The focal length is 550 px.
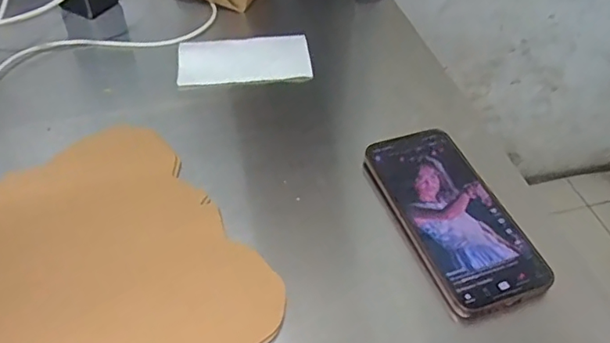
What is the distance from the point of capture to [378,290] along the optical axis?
0.960 m

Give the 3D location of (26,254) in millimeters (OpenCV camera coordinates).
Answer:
(-208, 62, 409)

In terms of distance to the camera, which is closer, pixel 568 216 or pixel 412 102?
pixel 412 102

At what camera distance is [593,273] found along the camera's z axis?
57.10 inches

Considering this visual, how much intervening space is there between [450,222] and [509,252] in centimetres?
4.6

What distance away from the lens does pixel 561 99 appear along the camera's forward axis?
132.9cm

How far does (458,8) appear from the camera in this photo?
3.522 feet

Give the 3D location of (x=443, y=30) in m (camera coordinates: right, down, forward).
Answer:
(0.280, -0.283, 1.102)

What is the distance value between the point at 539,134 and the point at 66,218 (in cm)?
126.2

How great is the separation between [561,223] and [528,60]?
0.503m

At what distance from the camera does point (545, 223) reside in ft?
4.899

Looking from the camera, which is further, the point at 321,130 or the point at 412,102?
the point at 412,102

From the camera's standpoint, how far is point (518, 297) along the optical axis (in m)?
0.371

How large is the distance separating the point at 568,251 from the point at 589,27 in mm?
613

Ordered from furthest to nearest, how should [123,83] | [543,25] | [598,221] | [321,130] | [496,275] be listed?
[598,221], [543,25], [321,130], [123,83], [496,275]

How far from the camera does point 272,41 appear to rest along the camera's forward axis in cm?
58.5

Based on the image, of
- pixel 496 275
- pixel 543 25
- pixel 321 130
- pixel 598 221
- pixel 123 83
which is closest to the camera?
pixel 496 275

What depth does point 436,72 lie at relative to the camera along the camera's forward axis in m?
1.172

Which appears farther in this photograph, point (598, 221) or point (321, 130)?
point (598, 221)

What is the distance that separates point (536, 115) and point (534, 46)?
21.4cm

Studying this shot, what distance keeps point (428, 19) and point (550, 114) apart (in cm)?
47.7

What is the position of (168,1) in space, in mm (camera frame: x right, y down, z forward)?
(-168, -208, 672)

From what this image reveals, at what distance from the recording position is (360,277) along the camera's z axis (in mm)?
963
